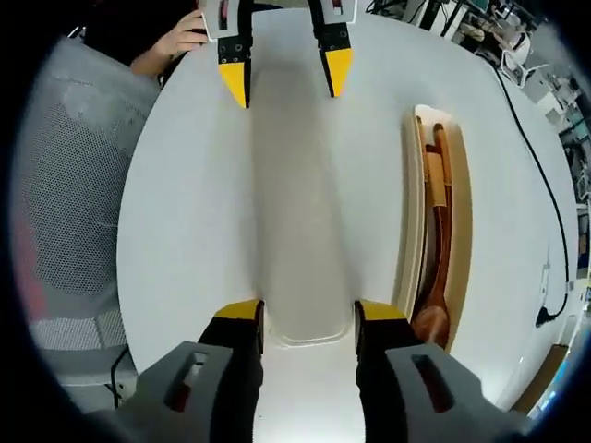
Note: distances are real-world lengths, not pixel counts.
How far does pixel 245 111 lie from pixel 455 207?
0.628 feet

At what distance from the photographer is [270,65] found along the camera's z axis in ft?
0.525

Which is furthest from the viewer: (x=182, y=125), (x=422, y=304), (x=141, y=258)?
(x=182, y=125)

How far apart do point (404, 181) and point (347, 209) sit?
0.172ft

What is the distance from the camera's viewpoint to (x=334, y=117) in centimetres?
14.4

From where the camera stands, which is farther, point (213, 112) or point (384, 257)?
point (213, 112)

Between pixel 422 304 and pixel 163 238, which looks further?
pixel 163 238

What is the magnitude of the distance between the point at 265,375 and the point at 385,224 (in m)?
0.147

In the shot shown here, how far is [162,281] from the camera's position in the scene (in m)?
0.126

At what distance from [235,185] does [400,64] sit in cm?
23.2

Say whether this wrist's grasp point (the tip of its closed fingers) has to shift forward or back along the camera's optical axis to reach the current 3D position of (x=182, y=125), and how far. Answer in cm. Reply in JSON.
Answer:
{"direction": "forward", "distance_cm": 2.3}

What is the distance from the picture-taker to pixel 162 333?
118mm

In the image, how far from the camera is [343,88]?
0.151 metres

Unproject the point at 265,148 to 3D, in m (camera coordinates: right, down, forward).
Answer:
(-0.030, -0.053, 0.141)

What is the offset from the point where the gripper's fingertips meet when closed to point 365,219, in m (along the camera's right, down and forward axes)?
(0.031, -0.054, 0.002)

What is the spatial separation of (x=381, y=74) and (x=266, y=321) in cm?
25.2

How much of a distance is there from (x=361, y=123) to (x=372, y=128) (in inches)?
0.40

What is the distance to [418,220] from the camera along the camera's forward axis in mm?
111

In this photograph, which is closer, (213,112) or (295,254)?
(295,254)

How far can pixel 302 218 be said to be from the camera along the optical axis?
13.1 cm

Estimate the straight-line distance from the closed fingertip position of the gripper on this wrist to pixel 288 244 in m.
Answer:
0.043

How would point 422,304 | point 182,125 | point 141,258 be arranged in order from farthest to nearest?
point 182,125 > point 141,258 > point 422,304

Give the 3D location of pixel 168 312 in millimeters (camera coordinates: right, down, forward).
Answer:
(-115, 81, 121)

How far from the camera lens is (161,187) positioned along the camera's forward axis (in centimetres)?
14.0

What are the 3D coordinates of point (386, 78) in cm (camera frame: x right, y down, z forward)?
(8.6, -14.5, 15.3)

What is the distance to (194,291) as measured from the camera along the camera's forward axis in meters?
0.124

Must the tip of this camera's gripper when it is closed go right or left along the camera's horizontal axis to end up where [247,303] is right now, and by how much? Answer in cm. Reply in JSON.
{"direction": "left", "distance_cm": 4.2}
